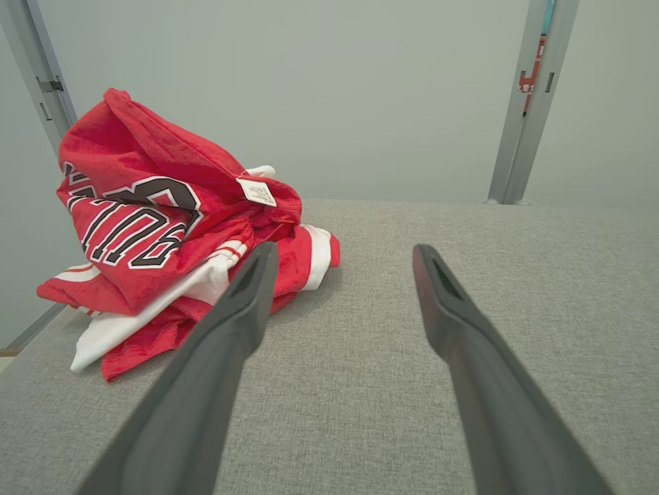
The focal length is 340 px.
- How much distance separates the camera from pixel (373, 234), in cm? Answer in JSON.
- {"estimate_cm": 36.6}
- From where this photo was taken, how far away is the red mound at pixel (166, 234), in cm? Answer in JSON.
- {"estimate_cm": 25.3}
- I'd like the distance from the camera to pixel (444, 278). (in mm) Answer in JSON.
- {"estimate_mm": 90}
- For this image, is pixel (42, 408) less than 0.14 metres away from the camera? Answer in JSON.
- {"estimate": false}
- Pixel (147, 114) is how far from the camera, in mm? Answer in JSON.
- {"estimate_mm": 250}
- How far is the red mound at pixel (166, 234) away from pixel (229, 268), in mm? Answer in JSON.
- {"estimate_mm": 54}
